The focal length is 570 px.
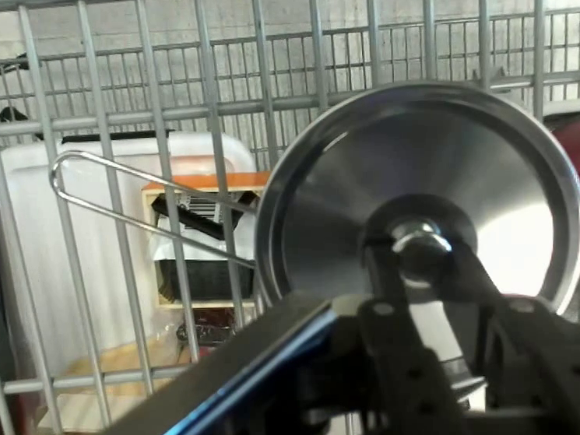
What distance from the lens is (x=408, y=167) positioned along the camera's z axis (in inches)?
7.60

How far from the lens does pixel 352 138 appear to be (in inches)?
7.55

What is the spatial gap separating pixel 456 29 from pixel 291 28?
9.89 inches

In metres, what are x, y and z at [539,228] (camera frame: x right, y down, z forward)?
(0.087, 0.004, 0.195)

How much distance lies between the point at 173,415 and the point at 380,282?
0.233 ft

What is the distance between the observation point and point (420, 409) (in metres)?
0.088

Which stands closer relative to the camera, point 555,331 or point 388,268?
point 555,331

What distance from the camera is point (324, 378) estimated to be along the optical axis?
0.392 ft

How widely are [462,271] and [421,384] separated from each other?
6.1 cm

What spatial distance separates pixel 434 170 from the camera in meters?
0.193

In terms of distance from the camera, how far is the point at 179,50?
0.884m

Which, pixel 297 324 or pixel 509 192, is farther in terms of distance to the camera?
pixel 509 192

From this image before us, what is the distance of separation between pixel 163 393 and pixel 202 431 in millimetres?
12

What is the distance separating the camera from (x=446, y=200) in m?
0.194

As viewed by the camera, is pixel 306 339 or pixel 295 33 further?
pixel 295 33

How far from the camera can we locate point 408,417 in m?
0.086

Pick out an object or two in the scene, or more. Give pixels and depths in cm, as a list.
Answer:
- silver lid (325, 179): 19.6 cm

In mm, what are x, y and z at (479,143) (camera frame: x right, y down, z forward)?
(64, -25, 190)
